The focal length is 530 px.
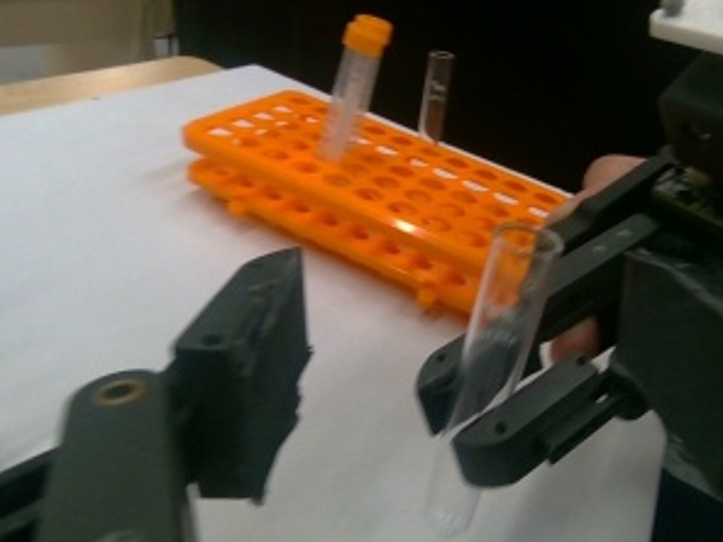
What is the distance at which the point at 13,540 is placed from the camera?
7.0 cm

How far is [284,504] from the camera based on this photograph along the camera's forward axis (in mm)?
208

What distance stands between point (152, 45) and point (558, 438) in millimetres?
1916

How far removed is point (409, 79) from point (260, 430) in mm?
1203

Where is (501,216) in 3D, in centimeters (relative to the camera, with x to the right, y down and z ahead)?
(8.9, -3.4, 32.7)

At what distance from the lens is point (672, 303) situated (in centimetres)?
8.2

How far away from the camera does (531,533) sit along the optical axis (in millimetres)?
210

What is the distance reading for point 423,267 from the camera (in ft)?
1.028

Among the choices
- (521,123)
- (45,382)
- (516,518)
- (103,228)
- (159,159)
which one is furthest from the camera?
(521,123)

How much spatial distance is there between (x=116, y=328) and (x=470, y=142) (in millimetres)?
1004

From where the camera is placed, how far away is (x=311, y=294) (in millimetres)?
312

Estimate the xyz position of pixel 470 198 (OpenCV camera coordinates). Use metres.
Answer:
(0.070, -0.046, 0.334)

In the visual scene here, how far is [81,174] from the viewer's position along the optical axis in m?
0.375

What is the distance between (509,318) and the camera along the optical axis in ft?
0.387

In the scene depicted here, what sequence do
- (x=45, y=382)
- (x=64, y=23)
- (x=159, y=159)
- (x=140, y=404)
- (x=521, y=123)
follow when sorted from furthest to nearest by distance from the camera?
(x=64, y=23) → (x=521, y=123) → (x=159, y=159) → (x=45, y=382) → (x=140, y=404)

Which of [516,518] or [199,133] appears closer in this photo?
[516,518]

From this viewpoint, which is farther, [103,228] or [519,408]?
[103,228]

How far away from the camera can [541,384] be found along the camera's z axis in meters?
0.126

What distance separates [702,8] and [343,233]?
22.1 cm

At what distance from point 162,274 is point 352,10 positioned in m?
1.092

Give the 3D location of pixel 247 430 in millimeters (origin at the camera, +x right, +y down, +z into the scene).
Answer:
(-17, 25, 83)

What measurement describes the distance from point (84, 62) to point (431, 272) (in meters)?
1.699

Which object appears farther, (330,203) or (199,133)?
(199,133)
